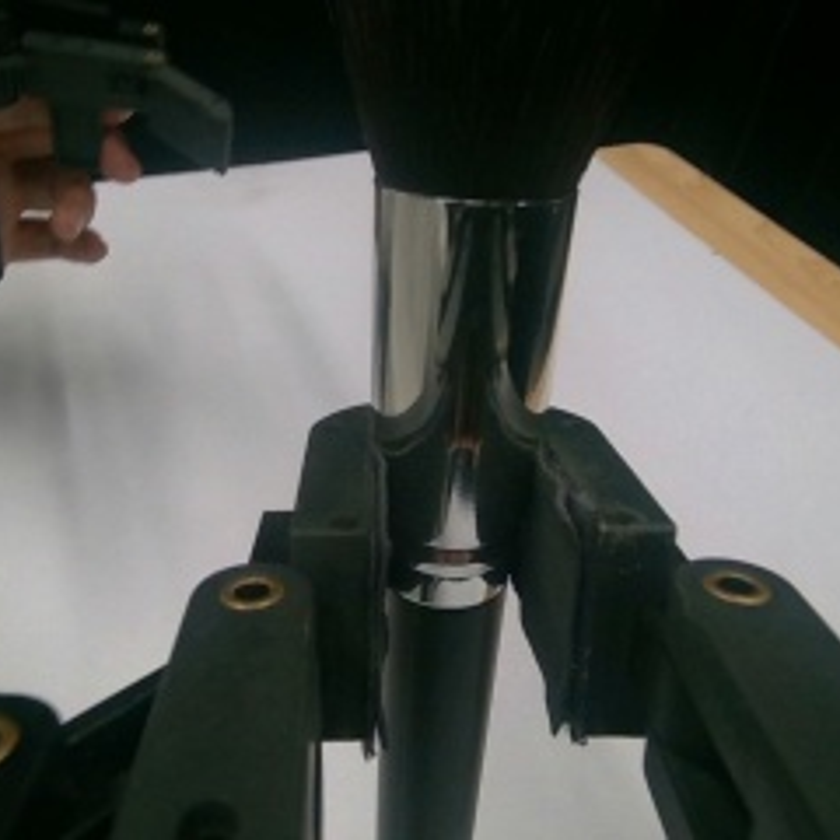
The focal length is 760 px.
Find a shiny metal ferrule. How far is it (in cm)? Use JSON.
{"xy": [470, 253], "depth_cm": 7.5}
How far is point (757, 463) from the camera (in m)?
0.355
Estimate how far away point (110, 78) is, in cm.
26.9
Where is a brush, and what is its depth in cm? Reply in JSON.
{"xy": [488, 78], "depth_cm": 6.4}
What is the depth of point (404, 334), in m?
0.082
